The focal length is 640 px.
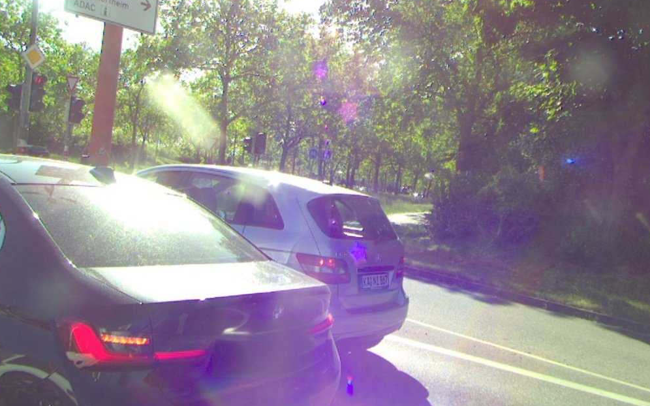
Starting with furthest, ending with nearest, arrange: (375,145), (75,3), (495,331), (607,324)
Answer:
1. (375,145)
2. (75,3)
3. (607,324)
4. (495,331)

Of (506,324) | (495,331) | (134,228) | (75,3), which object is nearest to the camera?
(134,228)

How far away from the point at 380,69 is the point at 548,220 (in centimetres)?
1508

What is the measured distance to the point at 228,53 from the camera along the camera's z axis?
119 feet

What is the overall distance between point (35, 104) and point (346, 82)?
18.0 meters

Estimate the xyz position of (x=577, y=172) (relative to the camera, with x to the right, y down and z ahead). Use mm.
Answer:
(6809, -793, 17272)

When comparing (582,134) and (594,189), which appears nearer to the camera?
(582,134)

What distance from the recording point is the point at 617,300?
461 inches

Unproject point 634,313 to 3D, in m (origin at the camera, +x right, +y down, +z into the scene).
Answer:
(5.08, 1.75, 10.59)

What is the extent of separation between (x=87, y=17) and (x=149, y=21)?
1373mm

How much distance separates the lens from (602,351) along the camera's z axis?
8155 millimetres

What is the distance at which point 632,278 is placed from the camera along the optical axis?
12.8 meters

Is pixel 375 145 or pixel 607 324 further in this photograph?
pixel 375 145

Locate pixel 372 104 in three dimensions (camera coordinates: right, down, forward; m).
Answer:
(2.21, -4.42, 29.84)

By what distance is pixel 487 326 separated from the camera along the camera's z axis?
8938 mm

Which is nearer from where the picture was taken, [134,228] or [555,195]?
[134,228]

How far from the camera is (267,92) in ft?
107

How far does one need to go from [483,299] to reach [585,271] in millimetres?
3620

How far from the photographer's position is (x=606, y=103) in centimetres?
1319

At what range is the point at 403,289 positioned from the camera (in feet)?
19.7

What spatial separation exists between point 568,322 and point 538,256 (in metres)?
4.97

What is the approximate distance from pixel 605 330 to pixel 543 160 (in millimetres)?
8959

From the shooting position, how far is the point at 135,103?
194ft
